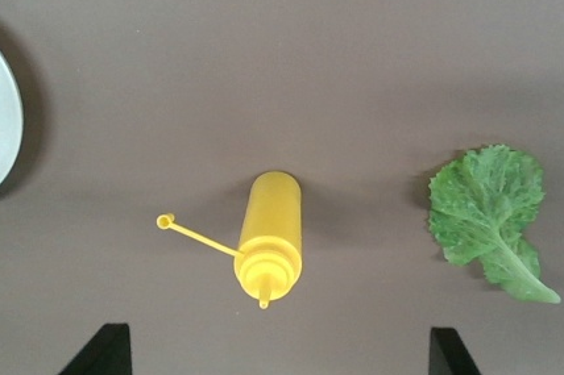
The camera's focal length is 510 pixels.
From the wrist camera's view, which side of the leaf faces away from the gripper: left or right?
(a) left (b) right
b
When laying out callouts, which side of the leaf, right or left, is nearer the gripper?
(a) right (b) left
b
